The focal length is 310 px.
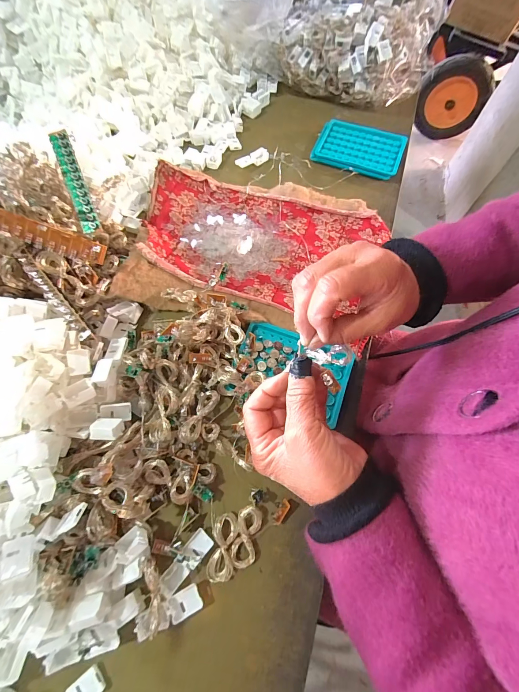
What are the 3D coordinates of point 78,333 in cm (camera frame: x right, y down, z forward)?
(-18.0, -1.4, 32.0)

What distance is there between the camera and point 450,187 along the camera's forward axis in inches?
50.19

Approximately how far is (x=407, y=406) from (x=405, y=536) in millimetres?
119

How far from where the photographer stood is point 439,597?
20.2 centimetres

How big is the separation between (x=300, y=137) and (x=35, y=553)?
2.079 feet

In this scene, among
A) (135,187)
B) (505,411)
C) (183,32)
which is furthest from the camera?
(183,32)

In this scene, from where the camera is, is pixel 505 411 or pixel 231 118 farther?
pixel 231 118

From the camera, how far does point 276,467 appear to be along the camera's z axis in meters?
0.246

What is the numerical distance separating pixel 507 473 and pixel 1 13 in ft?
2.790

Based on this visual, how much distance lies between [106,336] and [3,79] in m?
0.500

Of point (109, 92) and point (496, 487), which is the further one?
point (109, 92)

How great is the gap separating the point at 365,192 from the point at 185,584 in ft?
1.757

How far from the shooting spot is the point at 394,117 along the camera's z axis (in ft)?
1.777

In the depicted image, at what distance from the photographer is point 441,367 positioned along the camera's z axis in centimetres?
27.7

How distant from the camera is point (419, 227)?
4.164 ft

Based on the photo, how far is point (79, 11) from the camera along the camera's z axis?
0.471 meters

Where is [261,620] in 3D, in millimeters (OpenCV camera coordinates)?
(3, 237, 276)

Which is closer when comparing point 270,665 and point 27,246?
point 270,665

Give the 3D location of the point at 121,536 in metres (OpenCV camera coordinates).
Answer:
(-0.122, 0.169, 0.289)

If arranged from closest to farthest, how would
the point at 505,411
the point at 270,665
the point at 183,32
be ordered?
the point at 505,411 → the point at 270,665 → the point at 183,32

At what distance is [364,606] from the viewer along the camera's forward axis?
210mm

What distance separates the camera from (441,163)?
54.74 inches

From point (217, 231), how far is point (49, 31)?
0.441m
